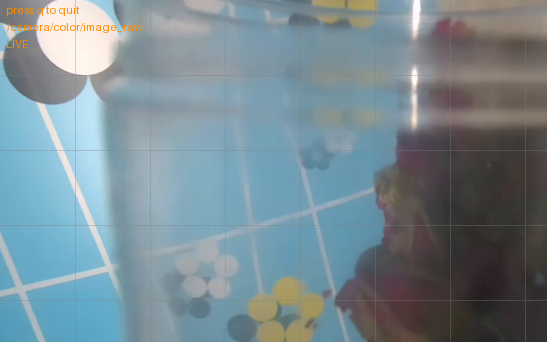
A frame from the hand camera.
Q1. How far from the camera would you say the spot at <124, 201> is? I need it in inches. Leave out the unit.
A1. 11.3

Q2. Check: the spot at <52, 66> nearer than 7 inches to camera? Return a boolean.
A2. False

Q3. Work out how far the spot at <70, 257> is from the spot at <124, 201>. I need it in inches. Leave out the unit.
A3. 6.5

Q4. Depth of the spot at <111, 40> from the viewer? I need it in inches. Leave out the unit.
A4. 14.5

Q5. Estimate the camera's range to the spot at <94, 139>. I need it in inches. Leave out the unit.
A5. 15.4

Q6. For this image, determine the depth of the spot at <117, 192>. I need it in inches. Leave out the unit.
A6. 15.6

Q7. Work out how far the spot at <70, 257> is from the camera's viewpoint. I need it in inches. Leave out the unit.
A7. 16.5

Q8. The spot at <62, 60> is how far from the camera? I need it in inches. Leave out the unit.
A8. 14.6

